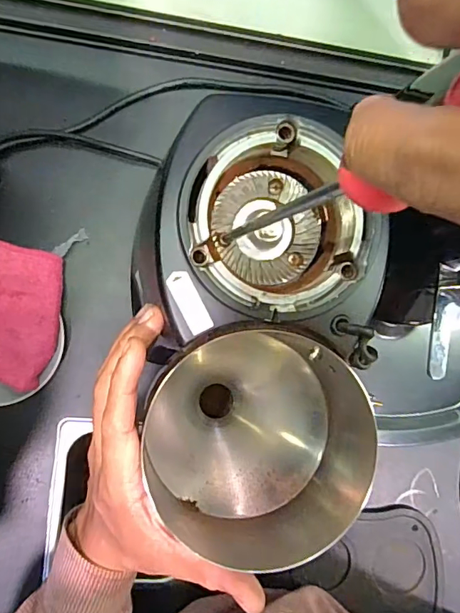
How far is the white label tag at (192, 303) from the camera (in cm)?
23.4
